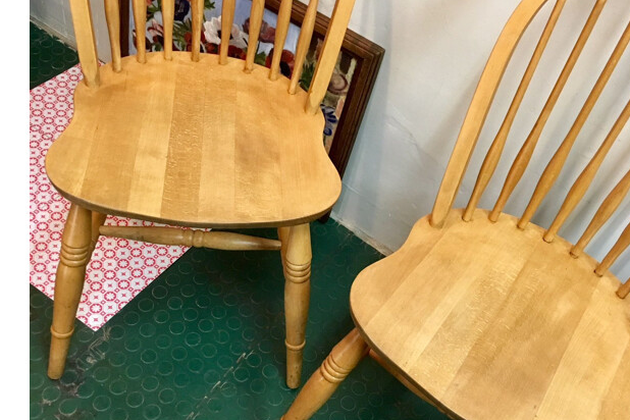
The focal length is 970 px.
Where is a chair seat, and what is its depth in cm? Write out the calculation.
Position in the image: (195, 146)
Edge pixels: (62, 134), (329, 160)
Apparent size = sqrt((329 - 62)^2 + (160 - 134)^2) = 268 px
Real size: about 37.9 cm
Distance = focal length * real size / apparent size = 970 * 37.9 / 268 = 137.2 cm
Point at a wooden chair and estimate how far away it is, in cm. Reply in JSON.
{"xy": [513, 296], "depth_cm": 133.2}
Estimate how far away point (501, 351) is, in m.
1.270
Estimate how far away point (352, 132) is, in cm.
169.9
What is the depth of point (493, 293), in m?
1.329
